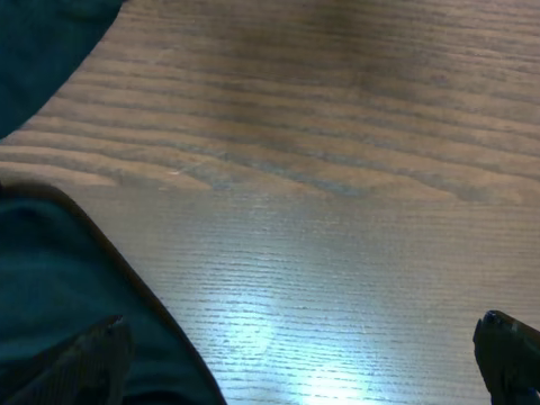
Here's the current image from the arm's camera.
Measured against the claw, the dark cloth at <38, 277> lies left.
The approach depth from the fingertips to the dark cloth at <38, 277> is about 11.0 centimeters.
